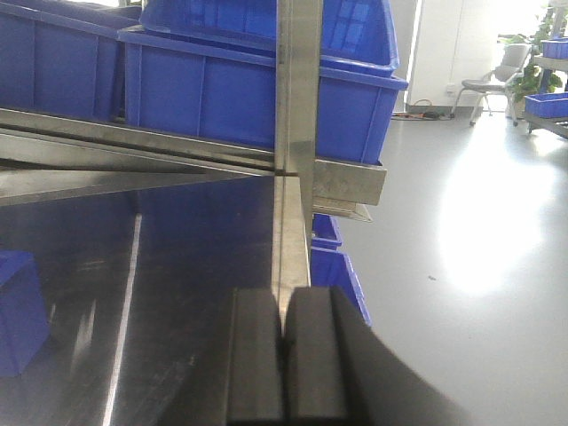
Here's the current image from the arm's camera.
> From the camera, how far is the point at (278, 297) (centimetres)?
Around 39.0 centimetres
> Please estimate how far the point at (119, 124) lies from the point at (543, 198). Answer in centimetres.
Around 312.5 centimetres
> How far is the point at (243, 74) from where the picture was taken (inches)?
Around 28.4 inches
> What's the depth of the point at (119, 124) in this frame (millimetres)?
Around 750 millimetres
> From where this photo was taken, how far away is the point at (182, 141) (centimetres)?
Around 74.0 centimetres
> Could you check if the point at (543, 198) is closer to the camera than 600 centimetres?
Yep
